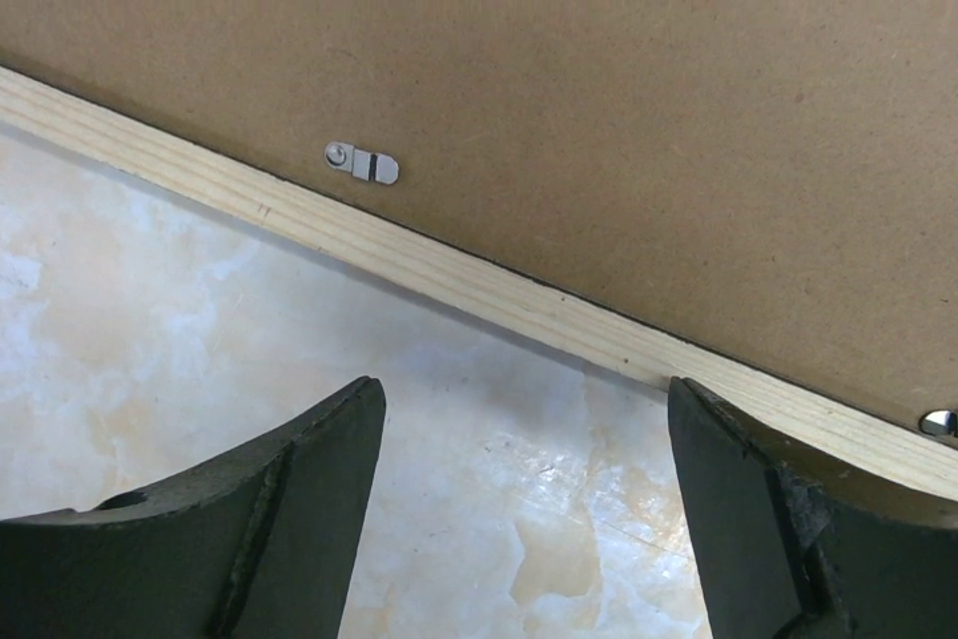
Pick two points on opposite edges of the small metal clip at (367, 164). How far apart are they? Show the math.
Physical span ≈ 2.2 cm
Edge pixels: (325, 152), (398, 174)
Span in pixels = √((398 - 325)² + (174 - 152)²) = 76 px
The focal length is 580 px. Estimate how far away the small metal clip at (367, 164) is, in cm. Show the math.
Distance from the camera = focal length × physical span / span in pixels = 580 × 2.2 / 76 = 16.8 cm
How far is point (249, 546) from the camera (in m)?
0.077
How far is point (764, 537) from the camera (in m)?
0.090
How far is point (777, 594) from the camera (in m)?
0.085
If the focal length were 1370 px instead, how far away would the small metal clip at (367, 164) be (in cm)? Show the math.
Distance from the camera = focal length × physical span / span in pixels = 1370 × 2.2 / 76 = 39.7 cm
